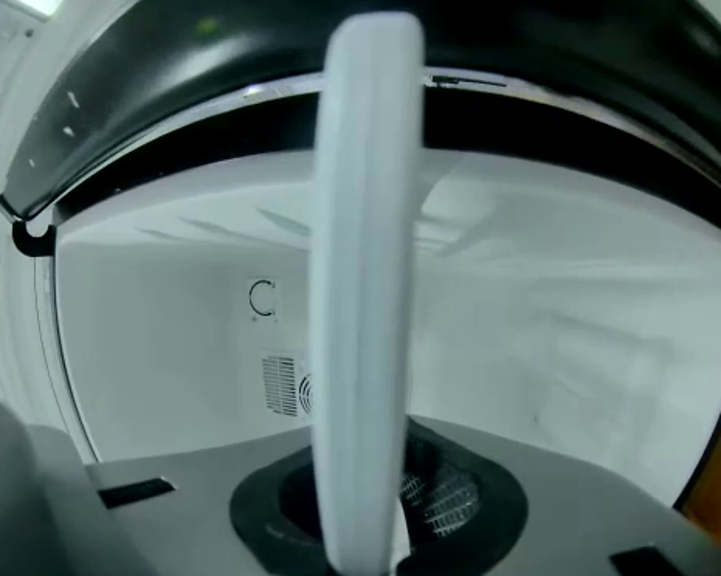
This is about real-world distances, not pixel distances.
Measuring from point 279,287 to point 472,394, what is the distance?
0.889 feet

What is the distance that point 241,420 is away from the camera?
30.3 cm

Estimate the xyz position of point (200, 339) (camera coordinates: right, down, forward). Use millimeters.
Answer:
(-229, 72, 299)

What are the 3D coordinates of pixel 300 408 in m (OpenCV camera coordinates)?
(-0.084, 0.162, 0.293)

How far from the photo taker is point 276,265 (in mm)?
287

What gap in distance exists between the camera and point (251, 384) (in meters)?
0.303

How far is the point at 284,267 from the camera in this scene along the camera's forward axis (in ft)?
0.936

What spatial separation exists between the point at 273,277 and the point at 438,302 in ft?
0.661

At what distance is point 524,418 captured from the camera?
21.7cm

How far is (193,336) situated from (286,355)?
146 millimetres

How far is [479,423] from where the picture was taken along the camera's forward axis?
0.801ft

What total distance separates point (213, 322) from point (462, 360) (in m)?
0.331

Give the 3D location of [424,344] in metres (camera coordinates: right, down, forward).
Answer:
(0.073, 0.065, 0.257)

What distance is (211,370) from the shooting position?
0.300 metres

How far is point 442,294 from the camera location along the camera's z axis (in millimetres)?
249

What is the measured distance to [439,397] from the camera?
25.6 centimetres
